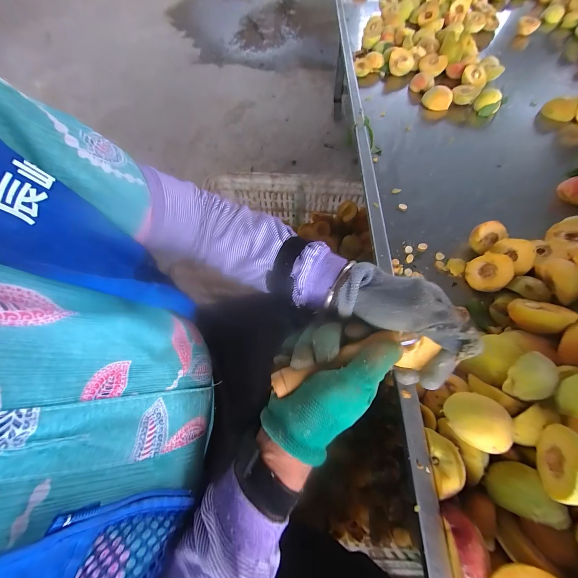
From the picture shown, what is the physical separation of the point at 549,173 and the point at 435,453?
0.619 m

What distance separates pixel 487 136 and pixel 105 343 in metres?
0.834

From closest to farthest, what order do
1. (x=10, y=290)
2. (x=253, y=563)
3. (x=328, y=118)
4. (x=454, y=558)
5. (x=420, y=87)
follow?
(x=10, y=290)
(x=253, y=563)
(x=454, y=558)
(x=420, y=87)
(x=328, y=118)

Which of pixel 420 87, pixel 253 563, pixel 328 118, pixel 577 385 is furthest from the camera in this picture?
pixel 328 118

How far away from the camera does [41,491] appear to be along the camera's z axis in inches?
5.48

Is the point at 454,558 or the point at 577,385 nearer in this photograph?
the point at 454,558

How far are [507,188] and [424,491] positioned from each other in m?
0.563

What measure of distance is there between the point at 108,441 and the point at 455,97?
3.009ft

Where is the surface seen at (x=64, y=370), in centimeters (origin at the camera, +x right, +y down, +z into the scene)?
(-13.7, 4.9, 15.8)

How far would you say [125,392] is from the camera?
188mm

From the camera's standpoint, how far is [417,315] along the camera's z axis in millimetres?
207

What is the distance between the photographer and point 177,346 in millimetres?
238

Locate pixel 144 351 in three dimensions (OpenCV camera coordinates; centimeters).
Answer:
(-11.2, 4.8, 20.2)

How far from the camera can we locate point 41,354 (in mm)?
148

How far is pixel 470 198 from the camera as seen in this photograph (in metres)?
0.503

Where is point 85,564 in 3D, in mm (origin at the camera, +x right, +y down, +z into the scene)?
(-108, 147, 139)

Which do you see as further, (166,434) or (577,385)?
(577,385)

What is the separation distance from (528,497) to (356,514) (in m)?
0.308

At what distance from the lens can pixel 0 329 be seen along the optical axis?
0.438ft

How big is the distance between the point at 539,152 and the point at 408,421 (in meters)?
0.689

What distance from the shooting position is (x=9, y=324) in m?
0.133

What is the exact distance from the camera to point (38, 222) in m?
0.150
